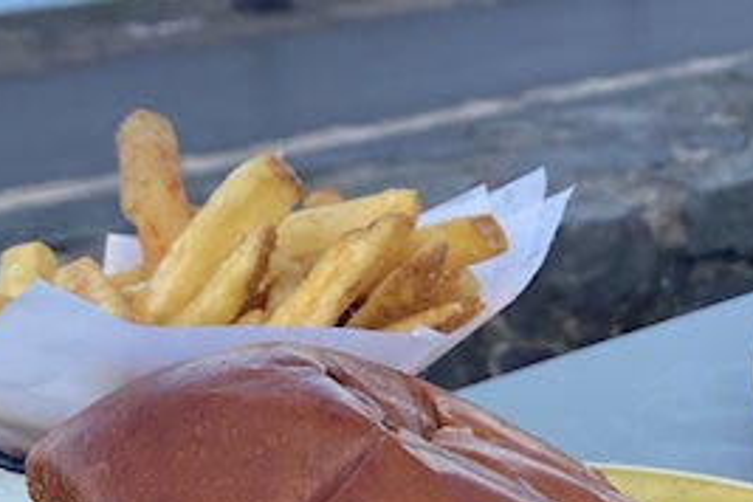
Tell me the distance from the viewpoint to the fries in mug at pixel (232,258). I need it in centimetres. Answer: 66.8 cm
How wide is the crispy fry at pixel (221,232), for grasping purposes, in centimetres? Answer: 1.1 cm
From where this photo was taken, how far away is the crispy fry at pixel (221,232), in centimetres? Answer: 68.6 cm
